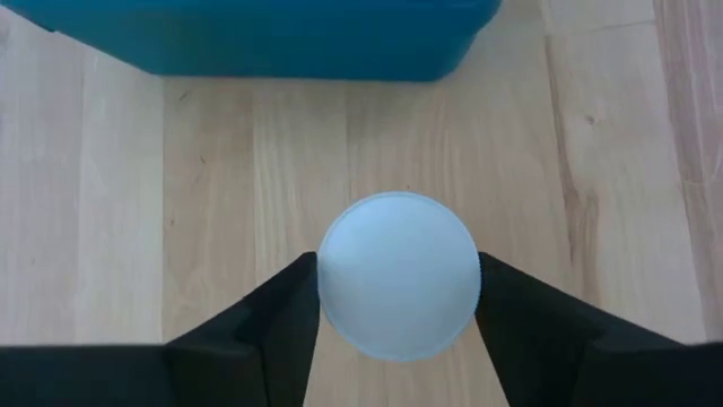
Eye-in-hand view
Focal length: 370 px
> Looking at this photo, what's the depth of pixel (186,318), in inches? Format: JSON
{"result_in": 6.7}
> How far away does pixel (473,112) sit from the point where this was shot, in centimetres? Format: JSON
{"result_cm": 16.5}
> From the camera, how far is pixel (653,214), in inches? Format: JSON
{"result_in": 5.9}
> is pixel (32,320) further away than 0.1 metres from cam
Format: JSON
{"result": true}
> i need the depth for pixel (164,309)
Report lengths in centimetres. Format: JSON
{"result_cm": 17.3}
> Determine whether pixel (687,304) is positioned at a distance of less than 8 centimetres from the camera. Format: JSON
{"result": false}
